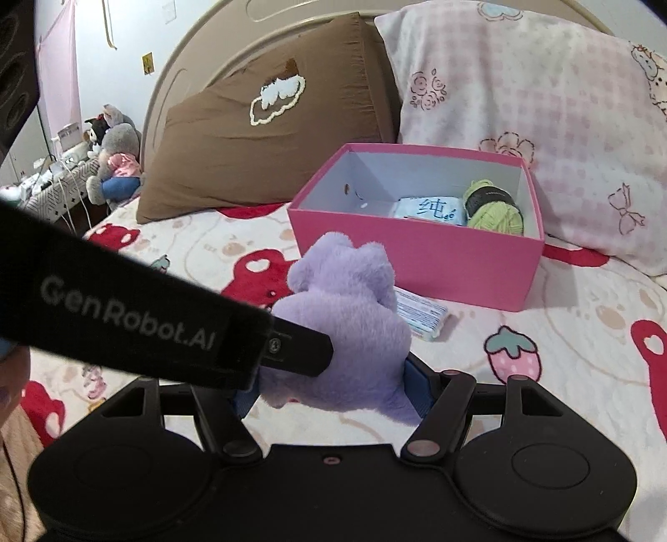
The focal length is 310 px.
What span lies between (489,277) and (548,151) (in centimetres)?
25.6

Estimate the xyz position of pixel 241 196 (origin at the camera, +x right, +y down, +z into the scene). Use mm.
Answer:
(-180, -184, 590)

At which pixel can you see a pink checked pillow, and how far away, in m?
[521, 105], 0.341 m

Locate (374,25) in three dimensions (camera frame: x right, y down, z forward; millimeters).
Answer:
(83, -503, 430)

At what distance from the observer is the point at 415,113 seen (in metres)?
0.453

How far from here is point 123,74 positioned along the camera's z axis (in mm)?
857

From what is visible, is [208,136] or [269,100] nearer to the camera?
[269,100]

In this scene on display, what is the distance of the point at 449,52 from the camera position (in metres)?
0.351

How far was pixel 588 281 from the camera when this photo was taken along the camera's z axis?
31.6 centimetres

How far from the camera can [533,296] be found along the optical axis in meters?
0.323

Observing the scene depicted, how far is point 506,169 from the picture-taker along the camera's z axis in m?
0.383

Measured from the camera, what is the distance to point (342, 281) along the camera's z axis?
0.484 feet

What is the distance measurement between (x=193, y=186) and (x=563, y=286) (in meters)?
0.701

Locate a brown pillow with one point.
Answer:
(258, 146)

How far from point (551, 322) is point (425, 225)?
0.628 ft

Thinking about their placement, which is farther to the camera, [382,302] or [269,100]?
[269,100]

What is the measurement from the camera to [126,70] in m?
0.841

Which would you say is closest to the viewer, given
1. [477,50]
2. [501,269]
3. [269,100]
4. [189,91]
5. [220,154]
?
[501,269]
